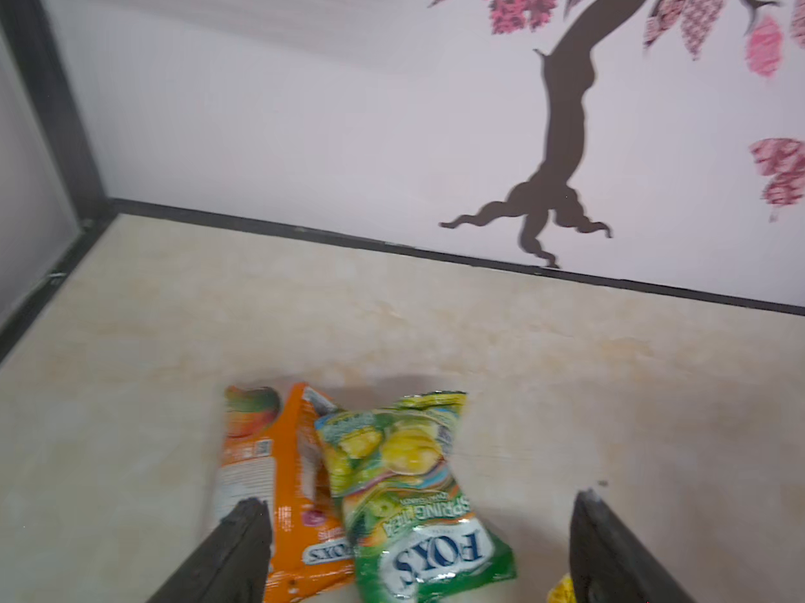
To aim the arm at the green packet at (427, 553), jog it 0.5 in right and 8.7 in down.
The off-center distance of the orange foil packet at (272, 467) from the gripper centerline is 4.1 in left.
In the gripper's forward direction, the gap from the tips to the green packet at (427, 553) measures 5.3 in.
The gripper's remaining advance to be level with the orange foil packet at (272, 467) is 6.7 in.
